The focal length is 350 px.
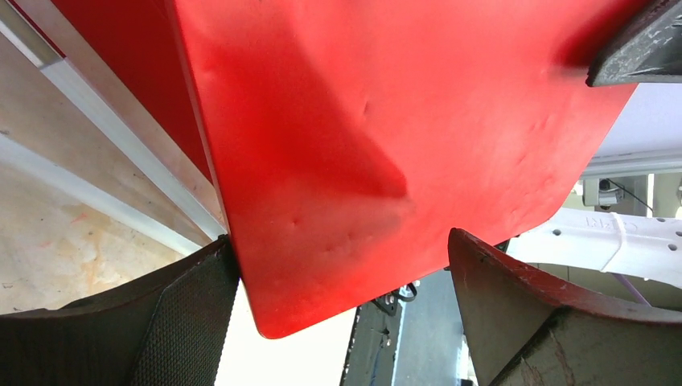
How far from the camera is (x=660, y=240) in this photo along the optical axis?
339 mm

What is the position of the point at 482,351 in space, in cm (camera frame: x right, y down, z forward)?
(4.4, 5.1, 11.1)

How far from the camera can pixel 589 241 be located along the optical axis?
1.160 feet

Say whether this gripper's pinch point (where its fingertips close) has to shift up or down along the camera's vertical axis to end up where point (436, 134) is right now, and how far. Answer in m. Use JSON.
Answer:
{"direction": "up", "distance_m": 0.041}

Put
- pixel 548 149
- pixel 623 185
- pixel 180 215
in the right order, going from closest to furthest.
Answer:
pixel 548 149 < pixel 180 215 < pixel 623 185

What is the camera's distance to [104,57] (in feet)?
0.57

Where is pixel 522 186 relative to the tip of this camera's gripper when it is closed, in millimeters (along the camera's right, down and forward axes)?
(96, -23, 41)

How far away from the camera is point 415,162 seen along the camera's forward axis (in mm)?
132

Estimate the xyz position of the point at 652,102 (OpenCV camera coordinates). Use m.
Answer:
(0.512, -0.152, 0.575)

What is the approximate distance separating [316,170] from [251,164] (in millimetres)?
22

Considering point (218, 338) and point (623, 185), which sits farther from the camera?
point (623, 185)

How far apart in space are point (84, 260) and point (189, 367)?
4.10 inches

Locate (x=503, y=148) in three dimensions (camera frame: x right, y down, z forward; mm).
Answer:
(70, -20, 155)

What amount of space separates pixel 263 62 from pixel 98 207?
0.14 meters

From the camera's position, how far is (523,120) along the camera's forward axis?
14.9 centimetres

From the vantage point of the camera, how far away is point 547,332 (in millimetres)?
76

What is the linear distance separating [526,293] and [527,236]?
325mm

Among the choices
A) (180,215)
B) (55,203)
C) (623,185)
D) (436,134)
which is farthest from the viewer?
(623,185)

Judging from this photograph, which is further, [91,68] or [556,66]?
[91,68]

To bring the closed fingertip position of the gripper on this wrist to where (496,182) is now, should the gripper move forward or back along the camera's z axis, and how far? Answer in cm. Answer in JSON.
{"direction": "forward", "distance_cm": 2.3}

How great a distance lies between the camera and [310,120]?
0.10 m

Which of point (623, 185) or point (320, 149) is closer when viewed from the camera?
point (320, 149)

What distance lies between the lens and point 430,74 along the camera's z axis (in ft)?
0.36

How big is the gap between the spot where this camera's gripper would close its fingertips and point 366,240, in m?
0.009

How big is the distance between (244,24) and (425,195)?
0.331ft

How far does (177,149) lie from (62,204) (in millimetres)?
67

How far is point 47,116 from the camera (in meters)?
0.15
